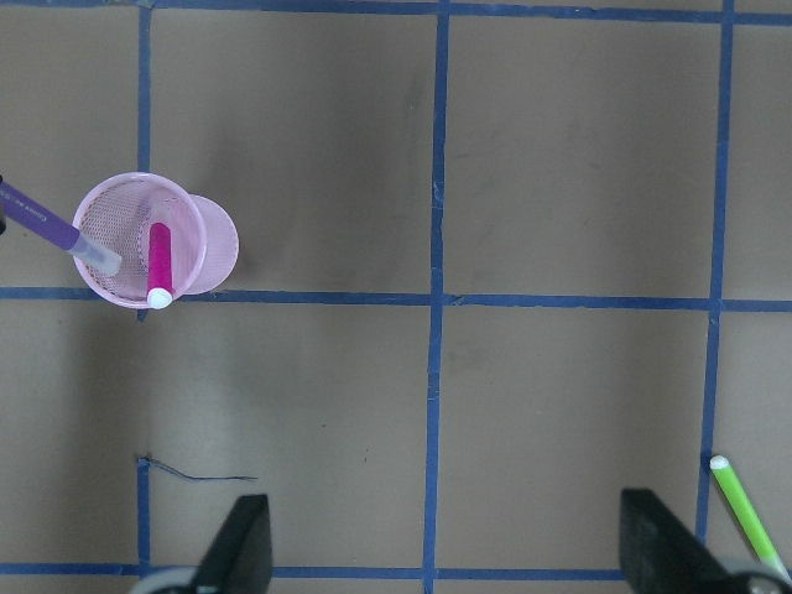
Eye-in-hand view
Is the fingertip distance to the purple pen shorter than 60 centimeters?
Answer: yes
